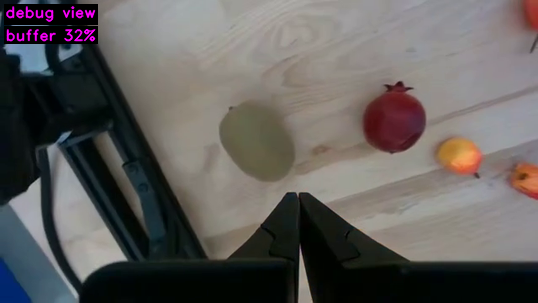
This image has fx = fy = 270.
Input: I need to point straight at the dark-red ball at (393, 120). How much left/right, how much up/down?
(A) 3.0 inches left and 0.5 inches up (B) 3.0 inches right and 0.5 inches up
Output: B
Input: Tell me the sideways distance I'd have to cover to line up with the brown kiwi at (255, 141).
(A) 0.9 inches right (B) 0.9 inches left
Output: B
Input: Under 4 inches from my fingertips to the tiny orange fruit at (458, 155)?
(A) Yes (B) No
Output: B
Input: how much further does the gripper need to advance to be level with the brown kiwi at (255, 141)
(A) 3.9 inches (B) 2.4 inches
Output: A
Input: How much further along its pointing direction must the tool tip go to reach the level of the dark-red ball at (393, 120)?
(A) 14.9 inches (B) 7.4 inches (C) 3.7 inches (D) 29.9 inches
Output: C
